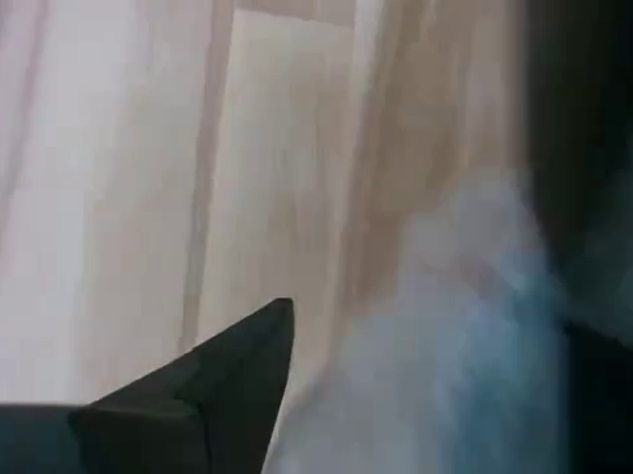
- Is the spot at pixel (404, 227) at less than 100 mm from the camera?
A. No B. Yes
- A
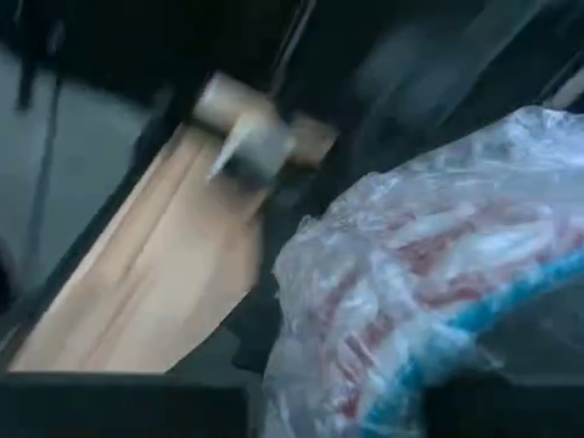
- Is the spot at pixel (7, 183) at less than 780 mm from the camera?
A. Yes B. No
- A
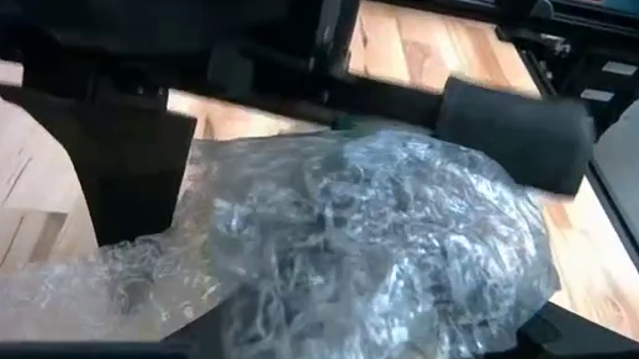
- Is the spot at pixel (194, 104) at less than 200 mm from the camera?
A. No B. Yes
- A
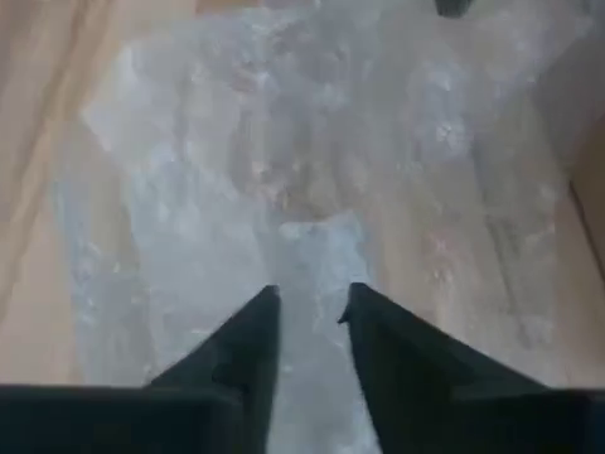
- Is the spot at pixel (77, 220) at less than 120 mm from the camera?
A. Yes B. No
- B
